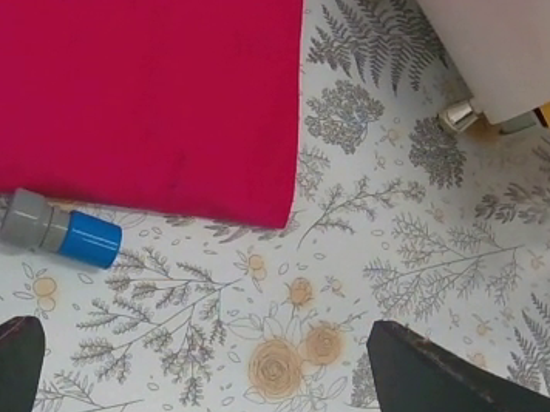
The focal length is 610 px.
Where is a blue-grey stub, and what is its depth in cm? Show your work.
Location: (64, 227)
Edge pixels: (5, 213), (119, 251)
Span in the image = √((119 − 5)² + (251 − 213)²) = 120 px
Actual span ≈ 6.6 cm
Depth = focal length × actual span / span in the image = 610 × 6.6 / 120 = 33.5 cm
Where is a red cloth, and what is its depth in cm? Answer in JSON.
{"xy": [101, 37], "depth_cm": 37.3}
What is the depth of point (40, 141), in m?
0.348
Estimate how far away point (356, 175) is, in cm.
45.3
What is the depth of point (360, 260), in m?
0.441
